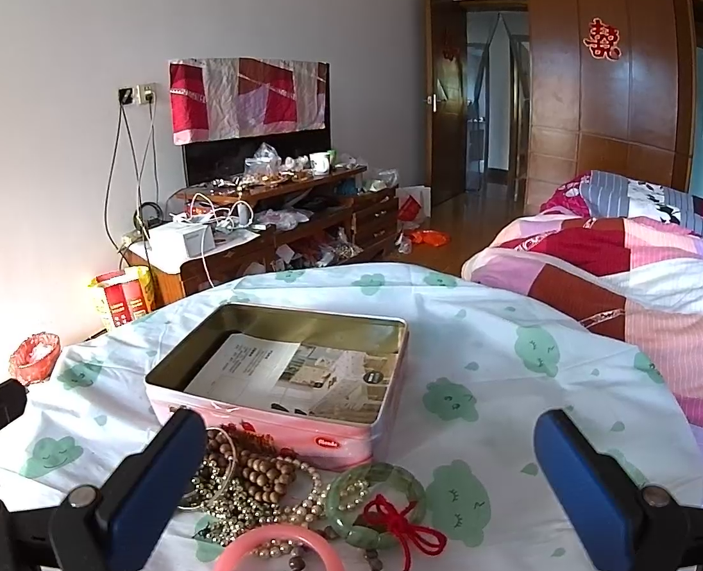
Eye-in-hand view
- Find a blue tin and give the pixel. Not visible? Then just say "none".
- none
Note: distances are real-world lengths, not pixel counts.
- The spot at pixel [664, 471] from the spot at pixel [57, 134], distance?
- About 176 cm.
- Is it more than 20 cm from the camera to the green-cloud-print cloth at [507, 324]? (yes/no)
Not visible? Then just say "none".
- yes
